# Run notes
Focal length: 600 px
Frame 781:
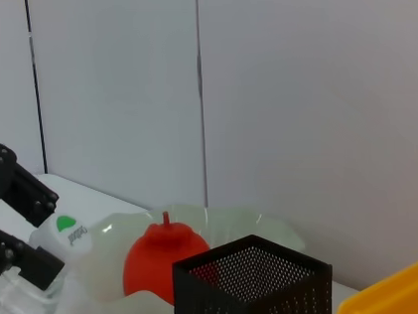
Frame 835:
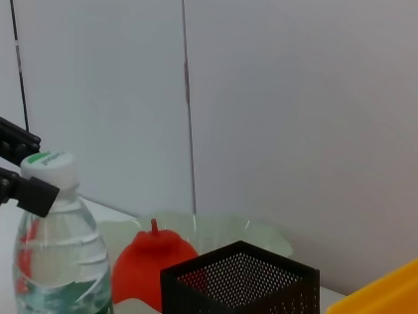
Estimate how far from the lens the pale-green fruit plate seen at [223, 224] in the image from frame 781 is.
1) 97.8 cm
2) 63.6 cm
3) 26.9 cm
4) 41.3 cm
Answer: 2
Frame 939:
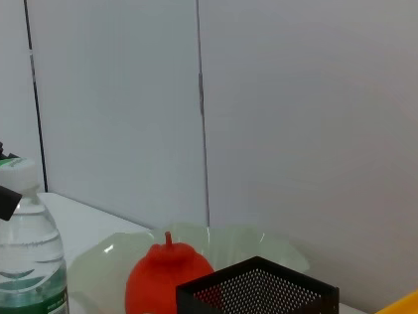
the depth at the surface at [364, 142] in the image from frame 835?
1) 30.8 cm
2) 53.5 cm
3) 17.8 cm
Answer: 2
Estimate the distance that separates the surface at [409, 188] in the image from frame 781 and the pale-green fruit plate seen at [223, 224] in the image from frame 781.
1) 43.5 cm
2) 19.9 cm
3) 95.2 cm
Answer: 2
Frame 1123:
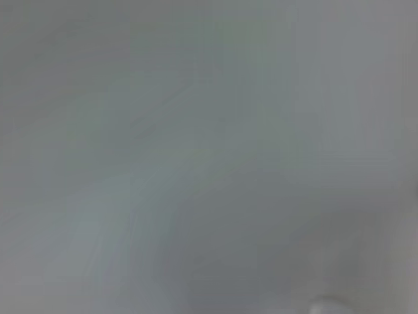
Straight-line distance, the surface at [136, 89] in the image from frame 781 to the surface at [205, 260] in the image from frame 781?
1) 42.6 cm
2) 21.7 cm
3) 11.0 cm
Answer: 1
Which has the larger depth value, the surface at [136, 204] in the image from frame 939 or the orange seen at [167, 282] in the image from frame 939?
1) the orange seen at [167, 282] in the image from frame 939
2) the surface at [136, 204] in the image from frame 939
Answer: 2
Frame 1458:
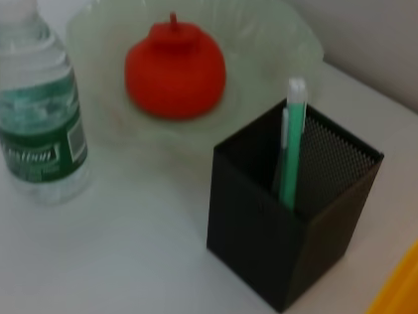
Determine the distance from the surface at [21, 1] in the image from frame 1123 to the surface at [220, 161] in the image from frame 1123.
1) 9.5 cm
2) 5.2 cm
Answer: 1
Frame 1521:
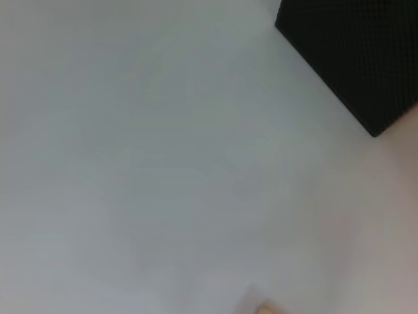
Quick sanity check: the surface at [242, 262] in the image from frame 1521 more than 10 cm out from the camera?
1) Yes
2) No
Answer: 1
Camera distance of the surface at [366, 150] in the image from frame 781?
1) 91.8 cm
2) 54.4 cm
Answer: 2
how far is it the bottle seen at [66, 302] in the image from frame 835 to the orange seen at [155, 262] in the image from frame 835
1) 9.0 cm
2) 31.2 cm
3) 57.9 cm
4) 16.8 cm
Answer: 4
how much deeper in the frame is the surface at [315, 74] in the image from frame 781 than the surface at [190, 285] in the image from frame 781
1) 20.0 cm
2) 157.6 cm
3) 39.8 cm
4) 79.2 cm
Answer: 1
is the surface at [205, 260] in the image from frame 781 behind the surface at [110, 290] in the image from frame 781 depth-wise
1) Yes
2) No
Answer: 2
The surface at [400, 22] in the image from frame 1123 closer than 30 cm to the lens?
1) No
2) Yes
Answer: 2
